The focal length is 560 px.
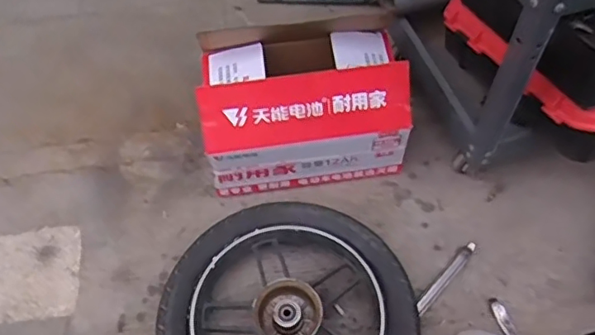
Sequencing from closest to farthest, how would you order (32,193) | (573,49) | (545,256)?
(573,49)
(545,256)
(32,193)

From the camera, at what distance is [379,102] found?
32.51 inches

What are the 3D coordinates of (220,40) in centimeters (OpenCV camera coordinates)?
(-12.5, -20.4, 90.4)

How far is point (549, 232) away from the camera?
888mm

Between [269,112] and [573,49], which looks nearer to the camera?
[573,49]

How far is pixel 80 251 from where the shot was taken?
35.67 inches

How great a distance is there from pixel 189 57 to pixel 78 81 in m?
0.224

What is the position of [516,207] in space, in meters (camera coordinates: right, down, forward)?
(0.354, 0.064, 0.912)

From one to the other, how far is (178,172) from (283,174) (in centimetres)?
19.6

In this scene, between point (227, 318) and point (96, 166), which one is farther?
point (96, 166)

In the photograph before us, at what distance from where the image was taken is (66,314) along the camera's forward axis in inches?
33.44

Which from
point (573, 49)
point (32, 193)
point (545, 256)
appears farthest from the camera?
point (32, 193)

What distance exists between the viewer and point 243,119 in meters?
0.815

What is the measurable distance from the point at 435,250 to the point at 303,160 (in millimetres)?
249

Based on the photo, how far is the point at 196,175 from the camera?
0.973 metres

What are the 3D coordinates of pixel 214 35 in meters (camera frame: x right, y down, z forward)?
(-0.133, -0.211, 0.900)

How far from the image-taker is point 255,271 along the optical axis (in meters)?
0.847

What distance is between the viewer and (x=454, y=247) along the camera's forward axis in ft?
2.881

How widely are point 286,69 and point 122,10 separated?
45.1 centimetres

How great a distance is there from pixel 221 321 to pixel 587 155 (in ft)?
1.857

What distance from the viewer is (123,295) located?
2.831 ft

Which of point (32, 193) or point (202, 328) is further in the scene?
point (32, 193)

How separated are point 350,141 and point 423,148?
177 mm
